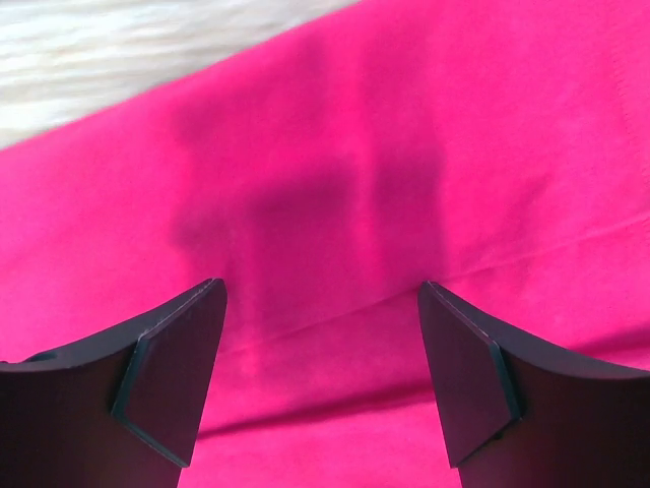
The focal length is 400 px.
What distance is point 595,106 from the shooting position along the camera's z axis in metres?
0.137

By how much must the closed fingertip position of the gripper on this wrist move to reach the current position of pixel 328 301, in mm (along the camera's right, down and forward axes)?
(4, 4, 4)

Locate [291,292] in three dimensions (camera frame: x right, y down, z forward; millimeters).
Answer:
(-13, 19, 155)

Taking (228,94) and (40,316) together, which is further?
(40,316)

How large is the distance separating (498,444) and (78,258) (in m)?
0.161

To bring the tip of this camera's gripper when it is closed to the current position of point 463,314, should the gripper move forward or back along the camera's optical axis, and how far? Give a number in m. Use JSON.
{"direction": "back", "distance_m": 0.042}

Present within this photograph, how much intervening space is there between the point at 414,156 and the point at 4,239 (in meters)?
0.167

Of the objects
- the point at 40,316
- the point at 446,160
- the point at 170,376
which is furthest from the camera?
the point at 40,316

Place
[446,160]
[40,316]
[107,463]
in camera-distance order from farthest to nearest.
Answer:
[40,316], [446,160], [107,463]

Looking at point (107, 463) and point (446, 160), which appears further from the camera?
point (446, 160)

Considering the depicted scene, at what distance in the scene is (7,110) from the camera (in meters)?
0.153

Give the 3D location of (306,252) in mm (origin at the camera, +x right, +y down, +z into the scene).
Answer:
(-8, 4, 154)

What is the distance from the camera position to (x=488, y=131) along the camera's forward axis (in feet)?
0.455

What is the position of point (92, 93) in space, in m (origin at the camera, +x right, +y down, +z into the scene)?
(-0.089, -0.058, 0.151)

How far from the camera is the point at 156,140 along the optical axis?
149 mm

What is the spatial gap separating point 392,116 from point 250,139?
0.170 feet

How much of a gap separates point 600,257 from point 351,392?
0.353 feet

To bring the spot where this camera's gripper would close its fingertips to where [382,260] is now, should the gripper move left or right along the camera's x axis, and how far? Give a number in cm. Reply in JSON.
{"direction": "right", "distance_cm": 2.4}

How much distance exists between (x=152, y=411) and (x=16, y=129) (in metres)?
0.133

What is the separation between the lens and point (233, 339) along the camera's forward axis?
15.8cm

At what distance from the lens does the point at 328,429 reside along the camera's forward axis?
164 mm

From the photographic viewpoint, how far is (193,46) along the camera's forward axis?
146mm

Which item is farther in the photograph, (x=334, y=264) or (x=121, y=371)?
(x=334, y=264)

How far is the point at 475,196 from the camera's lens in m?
0.142

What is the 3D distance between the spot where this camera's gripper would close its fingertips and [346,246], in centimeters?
2.0

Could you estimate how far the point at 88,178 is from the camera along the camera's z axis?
0.503ft

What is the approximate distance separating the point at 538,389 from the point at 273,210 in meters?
0.109
